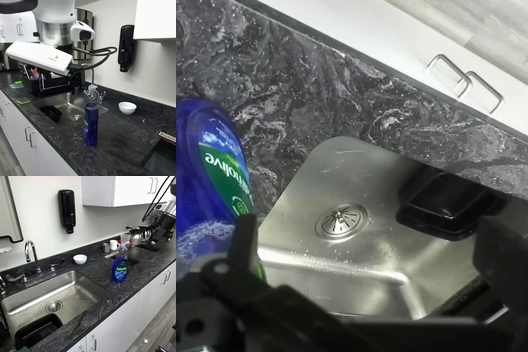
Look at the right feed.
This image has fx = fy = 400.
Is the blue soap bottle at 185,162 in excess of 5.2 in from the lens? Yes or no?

yes

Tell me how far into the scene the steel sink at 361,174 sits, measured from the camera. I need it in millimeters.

Depth: 765 mm.

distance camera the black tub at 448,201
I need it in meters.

Estimated at 0.888 m.

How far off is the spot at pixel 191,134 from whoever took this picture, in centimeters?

That's 33.8 cm.

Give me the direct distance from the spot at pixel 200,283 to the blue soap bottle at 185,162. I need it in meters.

Straight line: 0.230 m.

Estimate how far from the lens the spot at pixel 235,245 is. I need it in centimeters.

The depth is 12.6 cm.

